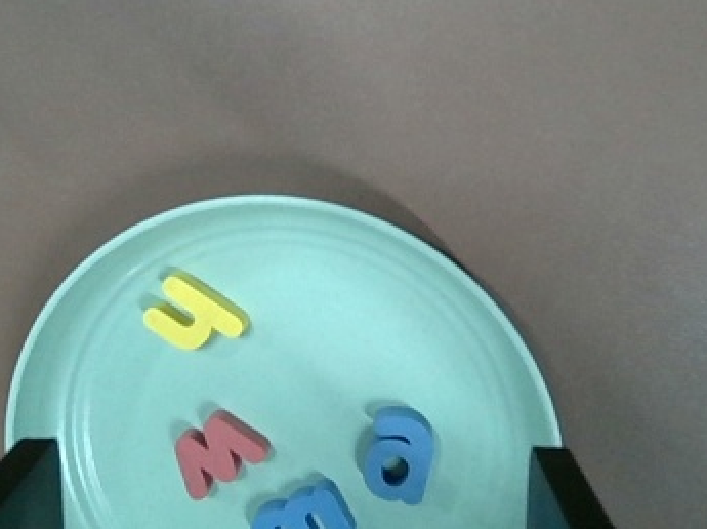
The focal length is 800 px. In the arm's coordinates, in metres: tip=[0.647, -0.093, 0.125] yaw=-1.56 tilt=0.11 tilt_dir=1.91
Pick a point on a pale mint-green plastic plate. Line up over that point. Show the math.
Pale mint-green plastic plate: at (369, 320)
Spot straight below the gripper: (355, 311)
Error right in the picture ~ 0.005 m
Error up in the picture ~ -0.004 m
Picture right, in the arm's axes = (cos(yaw), sin(yaw)) = (cos(-1.56), sin(-1.56)) = (0.011, -1.000)
Picture up, in the arm's axes = (-sin(yaw), cos(yaw)) = (1.000, 0.011)
Move = error right * picture right + error up * picture up = 0.005 * (0.011, -1.000) + (-0.004) * (1.000, 0.011) = (-0.004, -0.005) m
New position = tip + move = (0.647, -0.093) + (-0.004, -0.005) = (0.643, -0.098) m
Length of the move = sqrt((-0.004)**2 + (-0.005)**2) = 0.006 m
Already lined up (within 0.02 m)? 0.006 < 0.02, so yes
